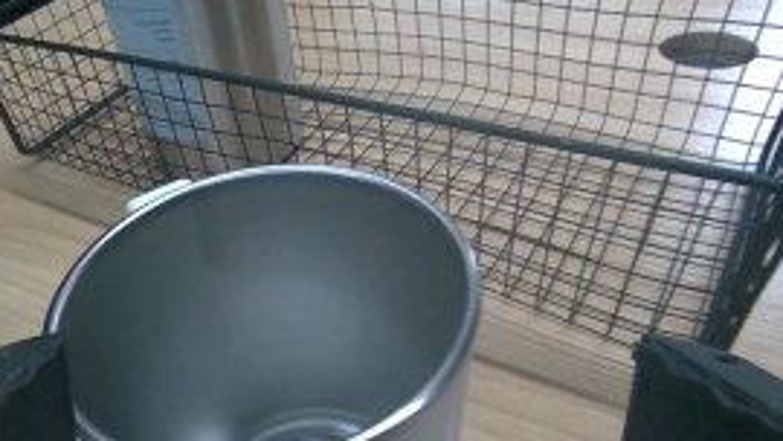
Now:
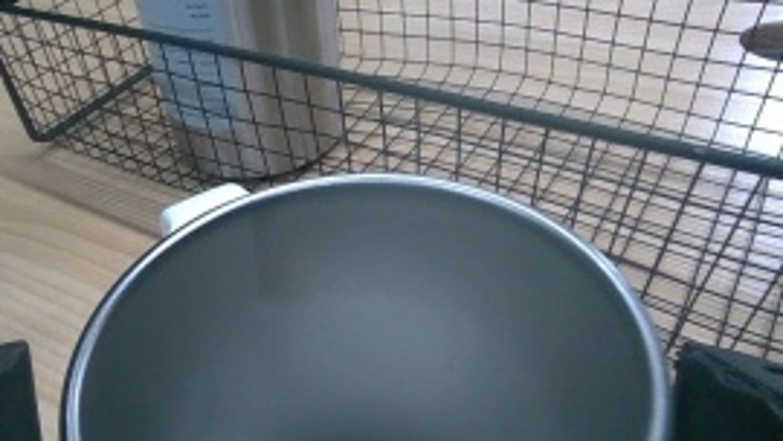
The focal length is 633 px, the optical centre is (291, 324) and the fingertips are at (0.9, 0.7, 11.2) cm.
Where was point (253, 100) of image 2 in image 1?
[213, 112]
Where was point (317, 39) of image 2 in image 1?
[273, 57]
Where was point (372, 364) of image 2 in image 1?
[300, 323]
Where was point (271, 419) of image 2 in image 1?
[218, 371]
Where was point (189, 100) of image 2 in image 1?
[158, 113]
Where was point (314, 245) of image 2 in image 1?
[244, 224]
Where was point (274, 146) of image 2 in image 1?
[234, 152]
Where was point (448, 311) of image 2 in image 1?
[355, 275]
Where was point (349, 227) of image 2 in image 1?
[270, 209]
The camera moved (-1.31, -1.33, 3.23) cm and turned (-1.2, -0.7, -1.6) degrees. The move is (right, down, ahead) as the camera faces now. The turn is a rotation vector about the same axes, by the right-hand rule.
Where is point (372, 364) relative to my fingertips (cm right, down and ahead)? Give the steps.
In image 1: (300, 323)
Lens distortion: small
With the camera's turn undone = (300, 323) rotated by (1.2, 0.7, 1.6) degrees = (308, 310)
Disparity in x = 308 - 372 = -64 px
Pixels from centre = 308 - 291 = 17 px
Depth = (focal length * move right - pixels from centre * move ahead) / disparity = (633 * (-1.31) - 17 * 3.23) / (-64) = (-829.23 - 54.91) / (-64) = -884.14 / (-64) = 13.8 cm
Right of the camera = (x - centre x) * depth / focal length = (372 - 291) * 13.8 / 633 = 1.8 cm
Down from the camera = (y - centre y) * depth / focal length = (364 - 324) * 13.8 / 633 = 0.9 cm
Offset = (right, down, depth) - fingertips = (1.8, 0.9, 13.8) - (0.9, 0.7, 11.2) = (0.9, 0.2, 2.6) cm
If I closed now, would that point be between the fingertips? no
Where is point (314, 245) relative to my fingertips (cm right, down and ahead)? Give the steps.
In image 1: (244, 224)
Lens distortion: small
With the camera's turn undone = (244, 224) rotated by (1.2, 0.7, 1.6) degrees = (255, 209)
Disparity in x = 255 - 314 = -59 px
Pixels from centre = 255 - 291 = -36 px
Depth = (focal length * move right - pixels from centre * move ahead) / disparity = (633 * (-1.31) - (-36) * 3.23) / (-59) = (-829.23 - (-116.28)) / (-59) = -712.95 / (-59) = 12.1 cm
Right of the camera = (x - centre x) * depth / focal length = (314 - 291) * 12.1 / 633 = 0.4 cm
Down from the camera = (y - centre y) * depth / focal length = (245 - 324) * 12.1 / 633 = -1.5 cm
Offset = (right, down, depth) - fingertips = (0.4, -1.5, 12.1) - (0.9, 0.7, 11.2) = (-0.5, -2.2, 0.9) cm
If I closed now, would that point be between the fingertips? maybe
